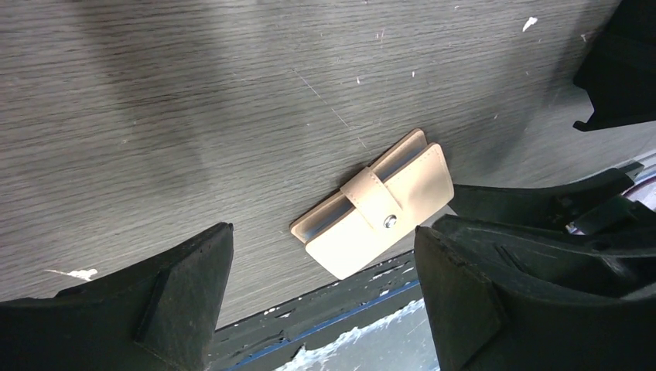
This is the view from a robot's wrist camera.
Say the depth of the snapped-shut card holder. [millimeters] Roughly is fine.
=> 211 millimetres
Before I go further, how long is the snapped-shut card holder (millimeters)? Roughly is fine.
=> 104 millimetres
